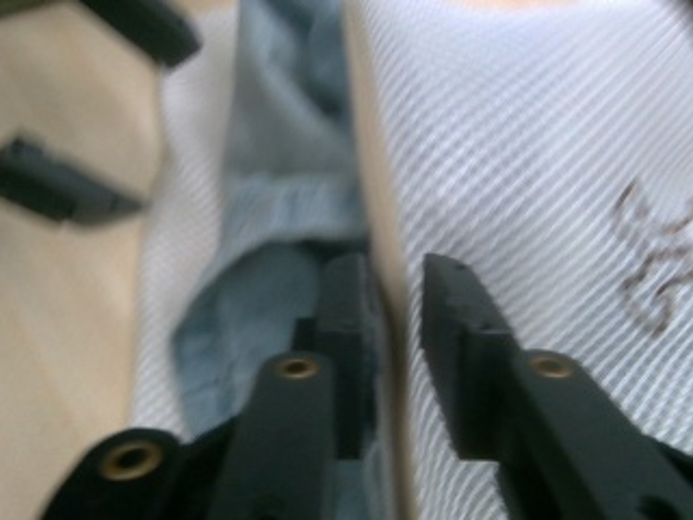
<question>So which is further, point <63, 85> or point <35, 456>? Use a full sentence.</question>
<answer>Of the pair point <63, 85> and point <35, 456>, the one farther out is point <63, 85>.</answer>
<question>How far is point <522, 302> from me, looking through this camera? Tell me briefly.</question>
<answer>The camera sees point <522, 302> at a depth of 125 millimeters.</answer>
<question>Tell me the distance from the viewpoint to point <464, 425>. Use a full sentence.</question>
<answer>As far as I can tell, point <464, 425> is 72 millimeters from the camera.</answer>
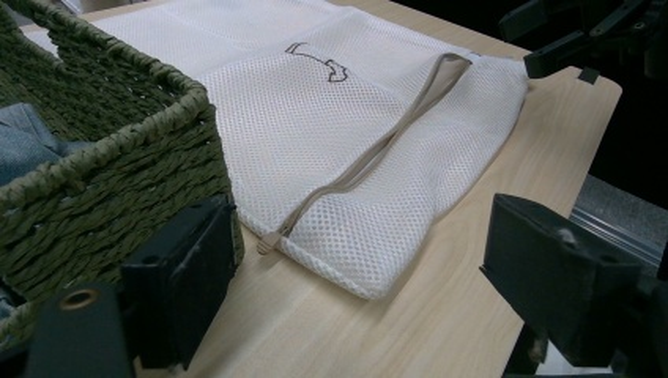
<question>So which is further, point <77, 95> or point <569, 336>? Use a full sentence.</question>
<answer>Of the pair point <77, 95> and point <569, 336>, the one farther out is point <77, 95>.</answer>
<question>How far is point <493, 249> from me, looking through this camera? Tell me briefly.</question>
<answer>The camera sees point <493, 249> at a depth of 92 millimeters.</answer>
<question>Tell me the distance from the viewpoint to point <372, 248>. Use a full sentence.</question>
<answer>As far as I can tell, point <372, 248> is 216 millimeters from the camera.</answer>
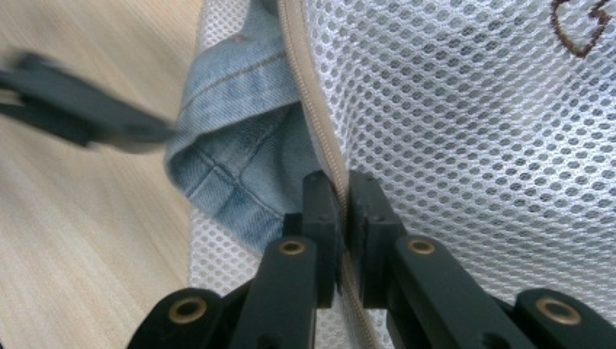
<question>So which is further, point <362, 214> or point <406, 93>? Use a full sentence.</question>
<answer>Of the pair point <362, 214> and point <406, 93>, the one farther out is point <406, 93>.</answer>
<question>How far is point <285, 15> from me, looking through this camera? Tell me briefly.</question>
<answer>The camera sees point <285, 15> at a depth of 89 millimeters.</answer>
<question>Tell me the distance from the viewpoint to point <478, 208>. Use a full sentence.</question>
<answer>As far as I can tell, point <478, 208> is 120 millimeters from the camera.</answer>
